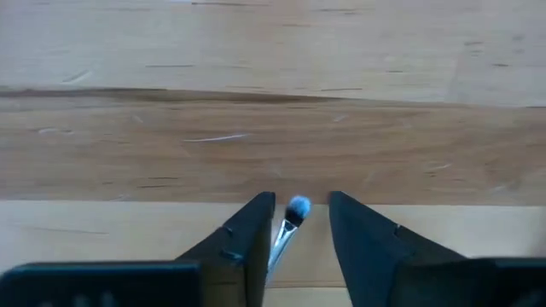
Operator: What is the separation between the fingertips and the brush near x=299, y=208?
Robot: roughly 0.6cm
